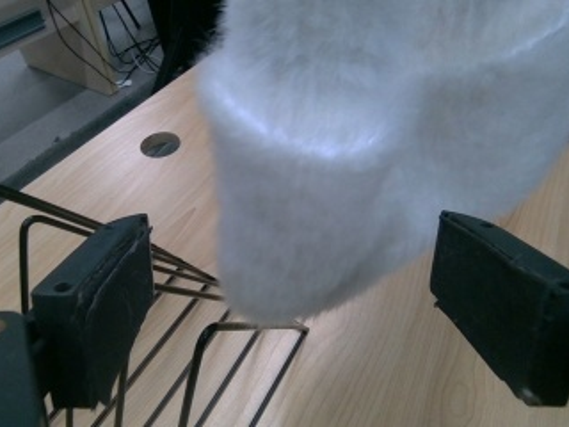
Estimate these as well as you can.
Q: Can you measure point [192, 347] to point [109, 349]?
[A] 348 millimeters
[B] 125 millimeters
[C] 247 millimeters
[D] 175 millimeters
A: [C] 247 millimeters
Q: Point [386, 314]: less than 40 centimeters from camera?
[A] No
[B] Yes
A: [B] Yes
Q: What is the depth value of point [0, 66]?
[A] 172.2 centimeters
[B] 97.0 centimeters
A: [A] 172.2 centimeters
